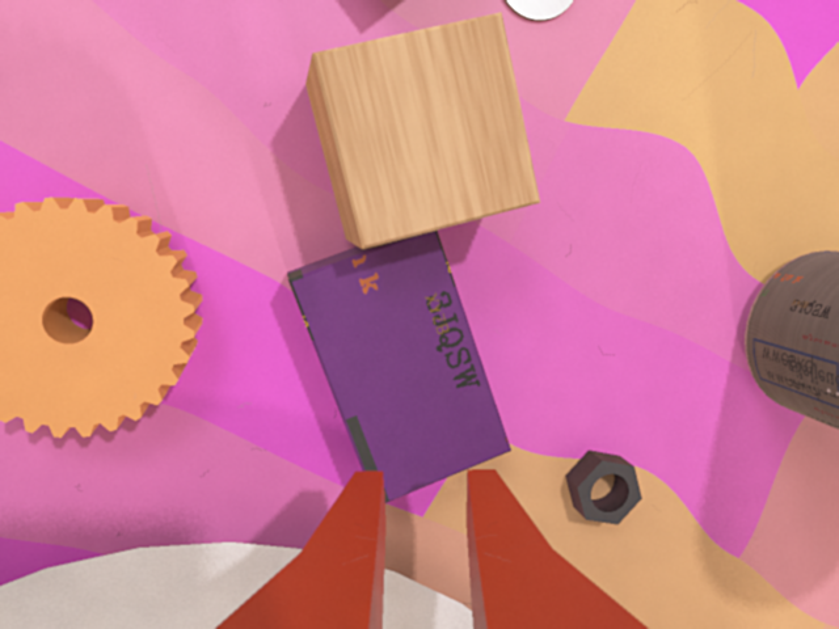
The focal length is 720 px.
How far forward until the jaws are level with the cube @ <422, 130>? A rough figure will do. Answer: 4 cm more.
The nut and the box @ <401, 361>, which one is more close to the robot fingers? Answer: My pick is the box.
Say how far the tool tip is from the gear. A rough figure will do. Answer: About 9 cm from the gear.
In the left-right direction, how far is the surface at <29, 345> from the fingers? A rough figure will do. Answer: Roughly 9 cm to the left.
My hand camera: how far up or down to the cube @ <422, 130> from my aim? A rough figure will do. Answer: You need 8 cm up.
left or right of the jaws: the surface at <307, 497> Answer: Confirmed: left.
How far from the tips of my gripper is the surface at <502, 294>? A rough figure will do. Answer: 7 cm away.
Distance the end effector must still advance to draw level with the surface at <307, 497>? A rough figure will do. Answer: Approximately 3 cm.
